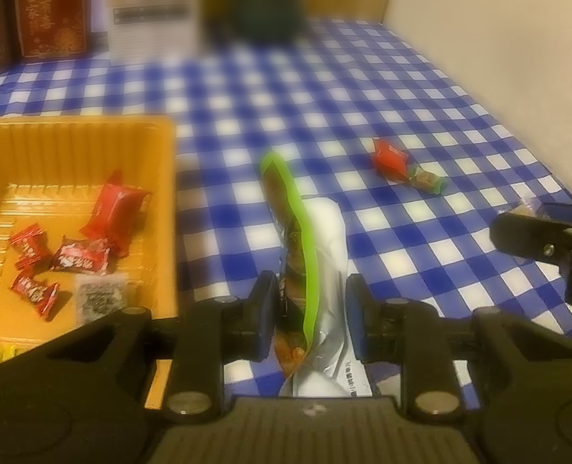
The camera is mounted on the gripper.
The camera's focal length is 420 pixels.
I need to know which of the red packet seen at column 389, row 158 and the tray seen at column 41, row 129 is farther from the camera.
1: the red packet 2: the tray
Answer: 1
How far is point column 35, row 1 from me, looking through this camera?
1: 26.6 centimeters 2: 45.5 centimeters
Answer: 2
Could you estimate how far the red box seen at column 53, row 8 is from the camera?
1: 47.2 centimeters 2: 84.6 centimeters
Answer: 1
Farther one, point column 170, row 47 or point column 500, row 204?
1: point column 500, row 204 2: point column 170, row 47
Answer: 2
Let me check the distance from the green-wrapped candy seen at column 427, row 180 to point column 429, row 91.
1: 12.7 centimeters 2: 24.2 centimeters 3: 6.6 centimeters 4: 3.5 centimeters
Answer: 2
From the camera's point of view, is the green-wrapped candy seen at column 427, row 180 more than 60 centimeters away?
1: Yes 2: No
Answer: 2
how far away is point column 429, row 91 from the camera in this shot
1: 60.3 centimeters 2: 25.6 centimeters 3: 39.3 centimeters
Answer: 1
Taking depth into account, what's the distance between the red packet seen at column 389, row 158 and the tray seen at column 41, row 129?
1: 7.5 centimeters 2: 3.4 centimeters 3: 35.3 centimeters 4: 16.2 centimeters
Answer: 3
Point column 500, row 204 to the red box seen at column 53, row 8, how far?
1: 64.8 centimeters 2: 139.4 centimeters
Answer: 1
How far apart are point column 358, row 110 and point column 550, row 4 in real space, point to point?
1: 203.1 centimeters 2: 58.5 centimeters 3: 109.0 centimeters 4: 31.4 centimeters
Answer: 4
